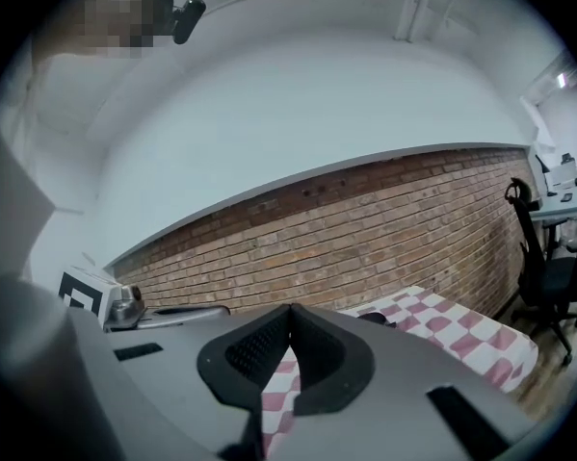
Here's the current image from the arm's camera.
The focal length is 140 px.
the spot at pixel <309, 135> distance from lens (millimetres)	602
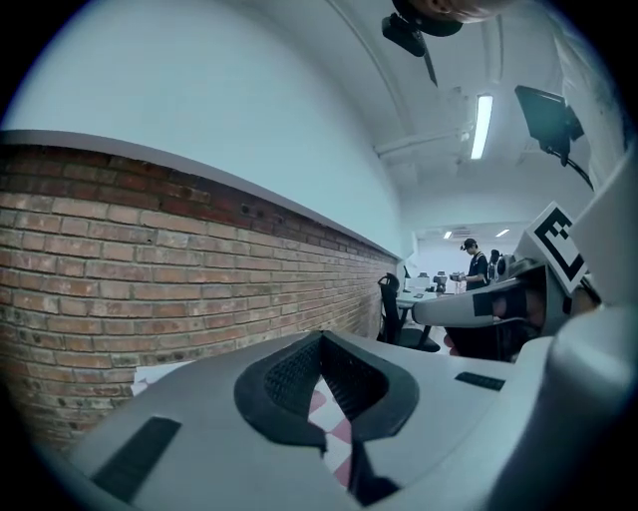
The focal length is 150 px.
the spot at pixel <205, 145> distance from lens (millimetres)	341
